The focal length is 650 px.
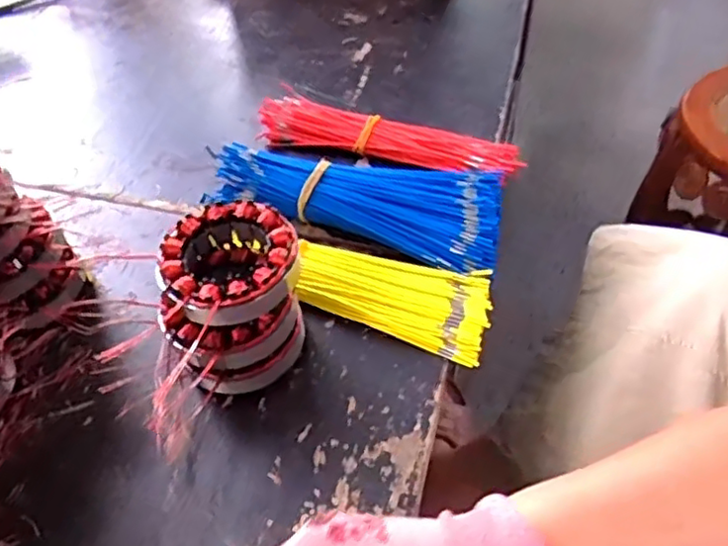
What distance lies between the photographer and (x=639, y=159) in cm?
135.7

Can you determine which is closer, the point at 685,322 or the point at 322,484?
the point at 322,484

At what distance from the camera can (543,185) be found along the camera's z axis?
133.2 centimetres

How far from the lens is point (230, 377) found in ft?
1.397

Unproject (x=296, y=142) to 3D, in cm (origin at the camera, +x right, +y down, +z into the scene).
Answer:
(-6.4, -12.3, 61.2)

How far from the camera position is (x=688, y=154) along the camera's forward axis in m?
0.887

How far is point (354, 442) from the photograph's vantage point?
0.416m

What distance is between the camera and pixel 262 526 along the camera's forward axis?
0.387m

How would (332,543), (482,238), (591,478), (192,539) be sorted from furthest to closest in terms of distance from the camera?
(482,238), (192,539), (591,478), (332,543)

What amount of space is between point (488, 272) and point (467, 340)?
0.208 feet

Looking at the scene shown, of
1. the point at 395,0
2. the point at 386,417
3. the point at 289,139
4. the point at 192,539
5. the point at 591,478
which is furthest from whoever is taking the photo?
the point at 395,0

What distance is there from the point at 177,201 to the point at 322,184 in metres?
0.142

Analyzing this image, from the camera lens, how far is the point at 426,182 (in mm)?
530

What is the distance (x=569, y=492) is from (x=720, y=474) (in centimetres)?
7.6

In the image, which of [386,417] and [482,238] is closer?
[386,417]

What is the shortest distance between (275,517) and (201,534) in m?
0.045

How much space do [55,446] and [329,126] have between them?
0.352 m

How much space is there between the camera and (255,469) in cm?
41.2

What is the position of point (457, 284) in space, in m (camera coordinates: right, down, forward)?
(0.070, 0.008, 0.482)

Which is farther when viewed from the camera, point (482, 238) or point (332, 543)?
point (482, 238)

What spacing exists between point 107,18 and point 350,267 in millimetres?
551

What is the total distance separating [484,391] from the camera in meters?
1.061

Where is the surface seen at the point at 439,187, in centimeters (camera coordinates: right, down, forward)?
(6.1, -6.9, 52.6)
